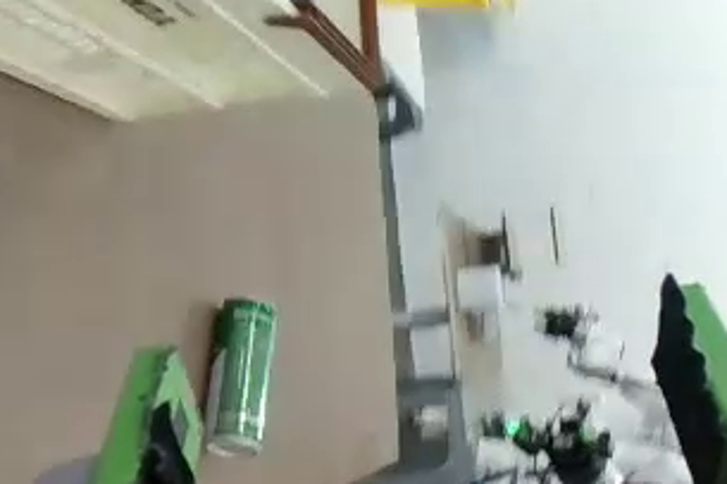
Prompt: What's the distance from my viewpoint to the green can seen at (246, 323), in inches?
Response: That's 28.8 inches.

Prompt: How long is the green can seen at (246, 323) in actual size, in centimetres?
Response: Around 13.4 centimetres, longest side.

